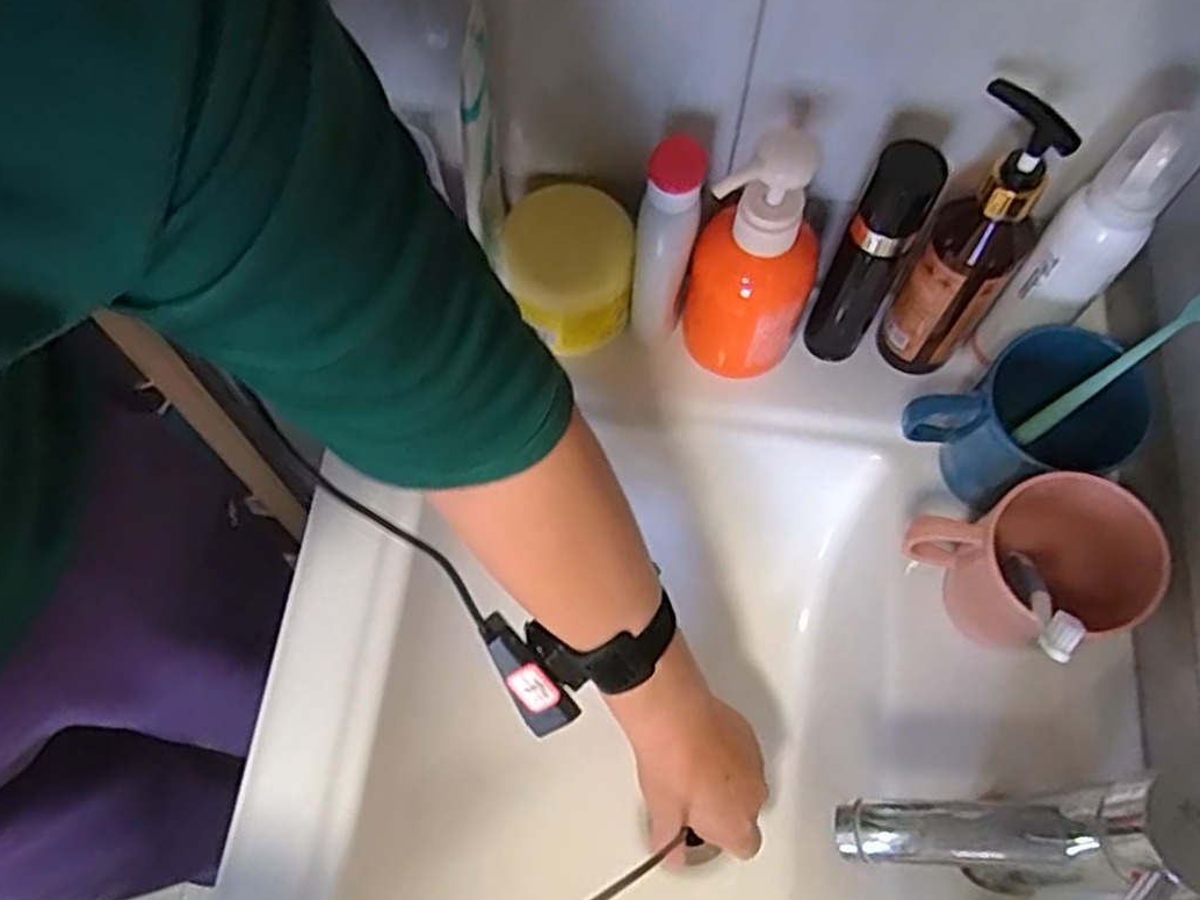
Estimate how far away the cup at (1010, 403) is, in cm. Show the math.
Edges: (949, 492), (1146, 374)
True span ≈ 13.1 cm
Span in the image = √((1146 - 949)² + (492 - 374)²) = 230 px
Focal length ≈ 850 px
Distance = focal length × true span / span in the image = 850 × 13.1 / 230 = 48.4 cm
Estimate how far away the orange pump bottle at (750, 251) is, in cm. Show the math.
Edges: (798, 126), (718, 376)
True span ≈ 15.2 cm
Span in the image = √((798 - 718)² + (376 - 126)²) = 262 px
Distance = focal length × true span / span in the image = 850 × 15.2 / 262 = 49.3 cm
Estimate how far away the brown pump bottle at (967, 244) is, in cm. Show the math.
Edges: (1041, 99), (916, 375)
True span ≈ 16.9 cm
Span in the image = √((1041 - 916)² + (375 - 99)²) = 303 px
Distance = focal length × true span / span in the image = 850 × 16.9 / 303 = 47.4 cm
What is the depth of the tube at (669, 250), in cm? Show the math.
Edges: (686, 132), (647, 343)
True span ≈ 12.5 cm
Span in the image = √((686 - 647)² + (343 - 132)²) = 215 px
Distance = focal length × true span / span in the image = 850 × 12.5 / 215 = 49.4 cm
